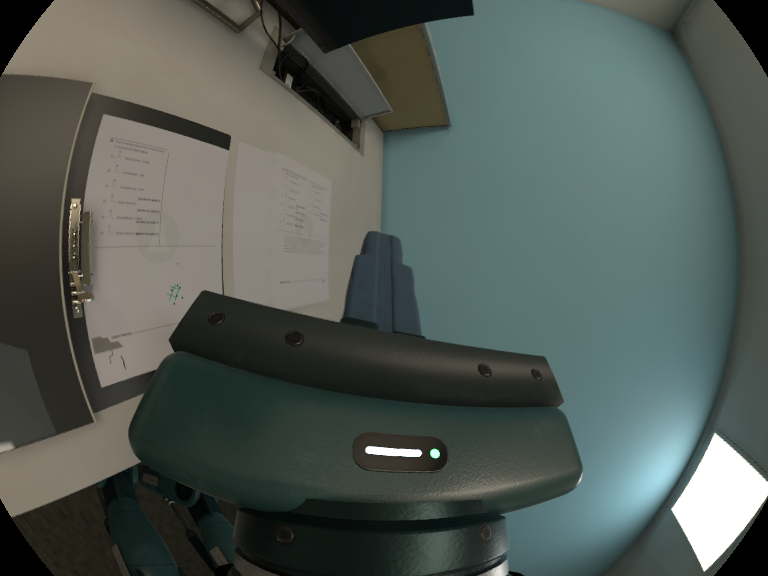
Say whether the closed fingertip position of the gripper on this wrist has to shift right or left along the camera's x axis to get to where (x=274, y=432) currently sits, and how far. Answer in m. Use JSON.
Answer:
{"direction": "left", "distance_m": 0.017}

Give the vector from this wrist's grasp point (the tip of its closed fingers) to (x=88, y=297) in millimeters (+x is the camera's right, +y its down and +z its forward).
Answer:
(-210, 30, -48)

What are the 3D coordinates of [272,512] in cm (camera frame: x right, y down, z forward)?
(-1.9, 3.8, 3.1)

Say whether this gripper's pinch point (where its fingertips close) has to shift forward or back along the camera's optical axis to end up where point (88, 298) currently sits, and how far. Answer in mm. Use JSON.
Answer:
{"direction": "back", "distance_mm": 49}

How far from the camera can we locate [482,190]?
854mm

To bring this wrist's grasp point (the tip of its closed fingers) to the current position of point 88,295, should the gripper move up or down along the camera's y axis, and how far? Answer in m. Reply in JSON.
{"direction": "down", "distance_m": 0.029}

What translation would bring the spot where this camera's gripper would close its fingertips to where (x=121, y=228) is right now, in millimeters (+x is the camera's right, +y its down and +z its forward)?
(-286, -42, 31)

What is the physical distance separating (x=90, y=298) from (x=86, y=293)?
0.016 m

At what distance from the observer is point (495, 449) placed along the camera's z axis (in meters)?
0.047

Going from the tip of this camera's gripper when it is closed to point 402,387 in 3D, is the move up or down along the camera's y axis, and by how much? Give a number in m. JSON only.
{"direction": "down", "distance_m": 0.045}

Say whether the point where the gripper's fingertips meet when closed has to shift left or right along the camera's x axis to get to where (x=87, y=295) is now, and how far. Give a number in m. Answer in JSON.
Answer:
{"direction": "left", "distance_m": 0.216}

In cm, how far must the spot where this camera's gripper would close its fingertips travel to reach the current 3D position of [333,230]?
52.8

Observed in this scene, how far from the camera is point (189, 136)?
0.244m

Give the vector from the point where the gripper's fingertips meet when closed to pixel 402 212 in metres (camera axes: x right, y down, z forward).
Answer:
(0.071, -0.258, 0.804)

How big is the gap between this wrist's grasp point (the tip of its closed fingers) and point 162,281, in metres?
0.284

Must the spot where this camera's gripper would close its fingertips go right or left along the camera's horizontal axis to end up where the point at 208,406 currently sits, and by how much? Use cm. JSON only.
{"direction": "left", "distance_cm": 3.1}

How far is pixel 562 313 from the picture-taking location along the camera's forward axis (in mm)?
787

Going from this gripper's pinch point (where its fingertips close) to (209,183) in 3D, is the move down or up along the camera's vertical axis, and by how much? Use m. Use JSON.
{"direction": "up", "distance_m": 0.124}
